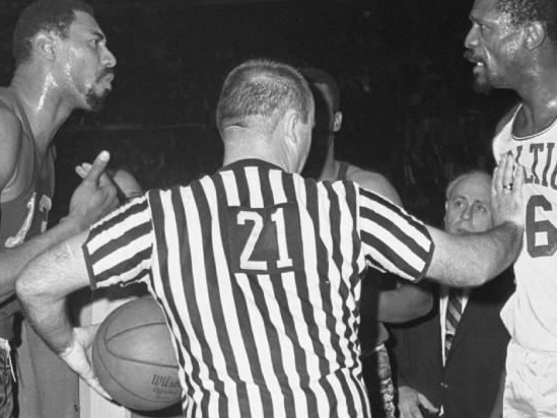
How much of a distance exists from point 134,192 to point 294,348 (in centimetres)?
124

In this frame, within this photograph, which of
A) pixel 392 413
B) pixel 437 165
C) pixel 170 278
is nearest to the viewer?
pixel 170 278

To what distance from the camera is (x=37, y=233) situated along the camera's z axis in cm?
345

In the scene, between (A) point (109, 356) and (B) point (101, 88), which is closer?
(A) point (109, 356)

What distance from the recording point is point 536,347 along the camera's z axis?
3.33 meters

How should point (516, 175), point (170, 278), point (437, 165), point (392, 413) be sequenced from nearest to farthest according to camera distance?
point (170, 278), point (516, 175), point (392, 413), point (437, 165)

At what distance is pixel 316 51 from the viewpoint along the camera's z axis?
47.9ft

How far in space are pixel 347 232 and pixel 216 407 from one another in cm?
52

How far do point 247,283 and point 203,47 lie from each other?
1259 cm

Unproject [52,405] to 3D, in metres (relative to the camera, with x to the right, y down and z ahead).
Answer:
(-0.73, 0.63, 3.43)

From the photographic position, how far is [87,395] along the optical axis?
11.3ft

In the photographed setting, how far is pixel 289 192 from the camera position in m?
2.59

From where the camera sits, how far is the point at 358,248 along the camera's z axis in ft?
8.64

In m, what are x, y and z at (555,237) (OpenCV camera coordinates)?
(0.81, 0.09, 3.28)

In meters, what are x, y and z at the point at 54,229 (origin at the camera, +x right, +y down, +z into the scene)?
(-0.64, 0.06, 3.06)

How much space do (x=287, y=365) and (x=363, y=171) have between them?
1.35 meters

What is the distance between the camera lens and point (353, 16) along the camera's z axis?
48.4ft

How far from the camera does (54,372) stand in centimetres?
345

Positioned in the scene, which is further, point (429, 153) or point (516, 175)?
point (429, 153)

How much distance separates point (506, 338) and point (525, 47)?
4.49 ft

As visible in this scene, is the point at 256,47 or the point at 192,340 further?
the point at 256,47

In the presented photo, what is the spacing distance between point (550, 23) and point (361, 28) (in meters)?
11.6

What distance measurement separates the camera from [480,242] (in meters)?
2.84
